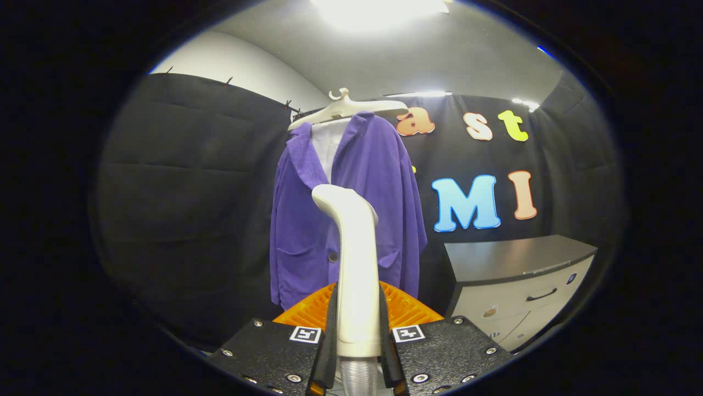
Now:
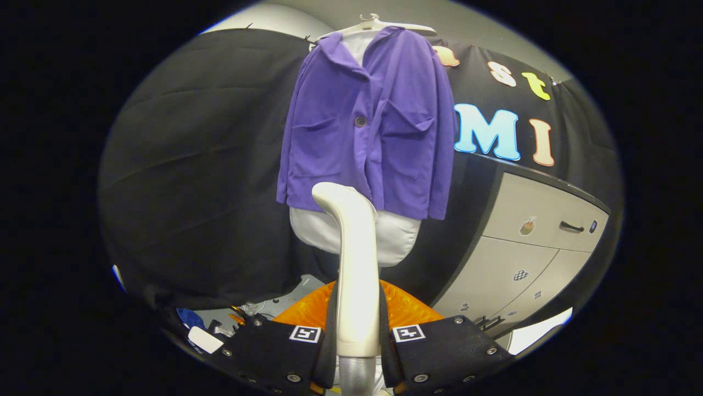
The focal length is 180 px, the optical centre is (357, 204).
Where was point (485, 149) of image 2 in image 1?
[465, 224]
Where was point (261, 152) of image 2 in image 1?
[252, 239]
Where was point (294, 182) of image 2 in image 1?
[285, 293]
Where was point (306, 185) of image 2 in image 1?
[295, 300]
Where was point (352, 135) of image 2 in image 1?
[327, 267]
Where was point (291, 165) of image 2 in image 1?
[280, 281]
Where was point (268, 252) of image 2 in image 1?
hidden
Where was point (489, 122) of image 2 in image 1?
[467, 194]
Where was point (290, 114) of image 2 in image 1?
[273, 231]
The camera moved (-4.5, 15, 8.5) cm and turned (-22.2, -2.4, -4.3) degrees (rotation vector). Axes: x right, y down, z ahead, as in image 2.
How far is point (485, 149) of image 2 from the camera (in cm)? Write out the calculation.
Match in image 1: (465, 224)
Lens distortion: too large to triangulate
Depth: about 67.7 cm
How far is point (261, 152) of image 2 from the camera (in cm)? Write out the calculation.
Match in image 1: (252, 239)
Lens distortion: too large to triangulate
Depth: about 83.0 cm
